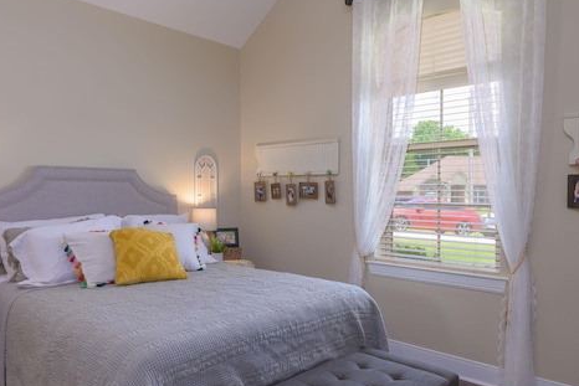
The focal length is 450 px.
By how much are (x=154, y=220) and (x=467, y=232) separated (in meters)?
2.27

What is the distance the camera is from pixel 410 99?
3.24 m

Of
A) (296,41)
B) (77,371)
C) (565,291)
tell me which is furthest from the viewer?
(296,41)

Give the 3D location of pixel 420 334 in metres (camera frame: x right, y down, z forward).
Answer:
(0.94, 1.02, 3.29)

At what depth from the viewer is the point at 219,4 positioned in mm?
3990

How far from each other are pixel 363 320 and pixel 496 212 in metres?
1.11

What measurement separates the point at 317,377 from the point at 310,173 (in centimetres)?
219

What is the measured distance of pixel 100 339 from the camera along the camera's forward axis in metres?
1.70

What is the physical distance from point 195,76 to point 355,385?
3184 millimetres

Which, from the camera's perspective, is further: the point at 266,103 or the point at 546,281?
the point at 266,103

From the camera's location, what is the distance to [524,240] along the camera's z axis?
277 cm

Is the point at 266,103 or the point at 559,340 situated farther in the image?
the point at 266,103

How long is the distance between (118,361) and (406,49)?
9.06ft

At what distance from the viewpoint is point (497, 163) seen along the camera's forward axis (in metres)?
2.85

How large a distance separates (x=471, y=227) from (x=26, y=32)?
3.32 meters

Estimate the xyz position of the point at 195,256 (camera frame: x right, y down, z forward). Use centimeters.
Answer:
(-66, 44, 313)

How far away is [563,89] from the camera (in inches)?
106

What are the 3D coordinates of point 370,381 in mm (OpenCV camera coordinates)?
(344, 805, 1924)

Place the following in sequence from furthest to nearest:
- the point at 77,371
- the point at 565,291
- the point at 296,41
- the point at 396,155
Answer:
1. the point at 296,41
2. the point at 396,155
3. the point at 565,291
4. the point at 77,371

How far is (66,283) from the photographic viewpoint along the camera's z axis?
263cm

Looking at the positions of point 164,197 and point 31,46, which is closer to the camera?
point 31,46

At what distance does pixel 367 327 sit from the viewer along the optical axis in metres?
2.48

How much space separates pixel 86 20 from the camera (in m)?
3.42
